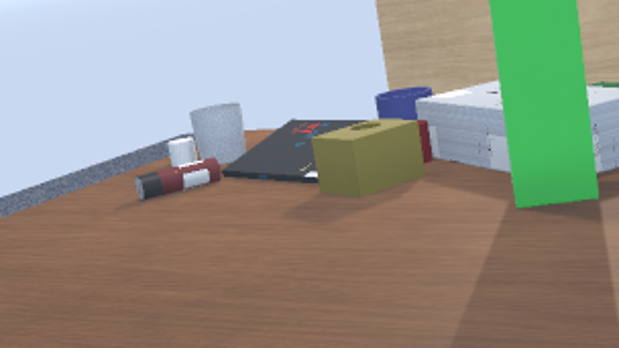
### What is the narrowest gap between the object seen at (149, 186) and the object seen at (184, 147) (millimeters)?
about 97 millimeters

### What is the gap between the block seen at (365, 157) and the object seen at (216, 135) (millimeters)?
about 196 millimeters

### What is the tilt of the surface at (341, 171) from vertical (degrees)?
about 0 degrees

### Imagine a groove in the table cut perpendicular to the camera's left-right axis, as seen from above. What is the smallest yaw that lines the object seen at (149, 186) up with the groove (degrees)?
about 65 degrees

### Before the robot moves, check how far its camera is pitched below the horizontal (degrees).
about 11 degrees

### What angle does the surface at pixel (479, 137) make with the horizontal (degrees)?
about 90 degrees

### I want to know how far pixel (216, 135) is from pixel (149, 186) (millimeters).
about 125 millimeters

